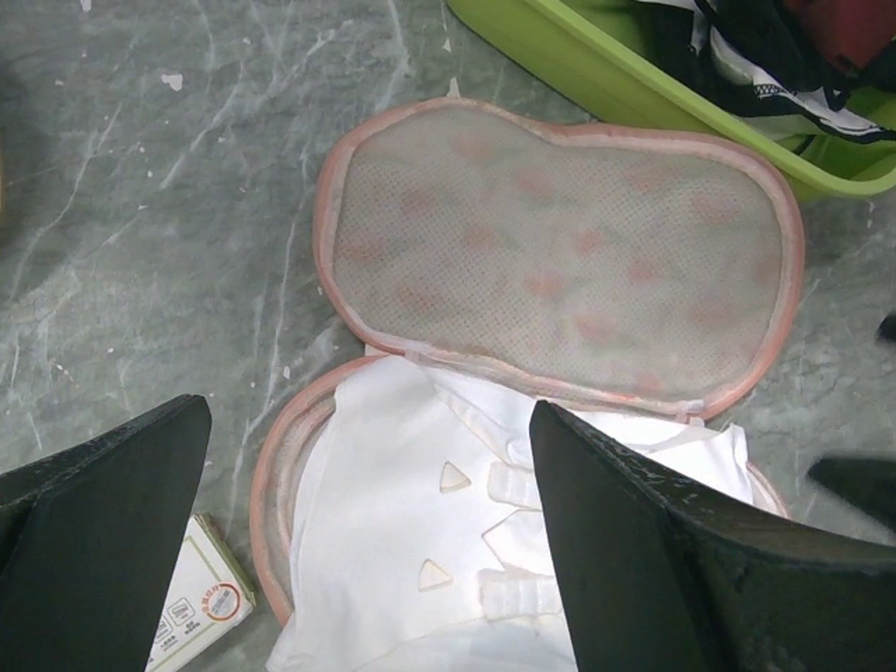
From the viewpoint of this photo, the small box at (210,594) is 0.285 metres away.
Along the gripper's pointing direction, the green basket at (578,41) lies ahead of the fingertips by 0.272 metres.
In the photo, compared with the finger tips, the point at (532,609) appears lower.
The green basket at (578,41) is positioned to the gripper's right.
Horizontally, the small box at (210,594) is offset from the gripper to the left.
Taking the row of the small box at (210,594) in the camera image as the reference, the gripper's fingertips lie above it.
